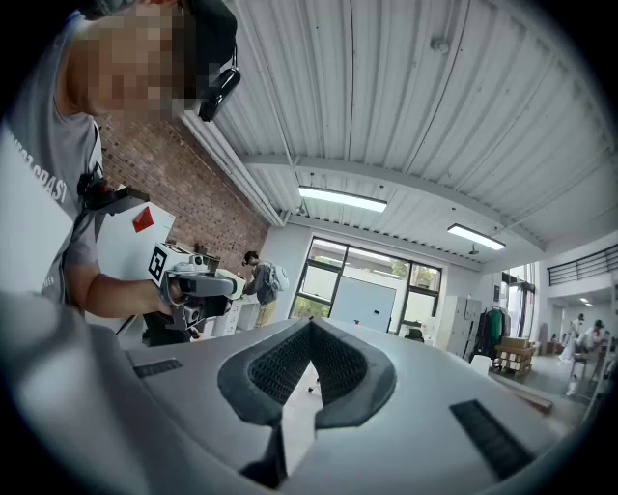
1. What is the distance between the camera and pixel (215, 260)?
6.9 feet
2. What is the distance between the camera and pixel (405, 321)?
9.5 feet
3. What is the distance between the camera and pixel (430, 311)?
9.3 feet
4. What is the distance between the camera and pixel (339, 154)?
5.2 feet
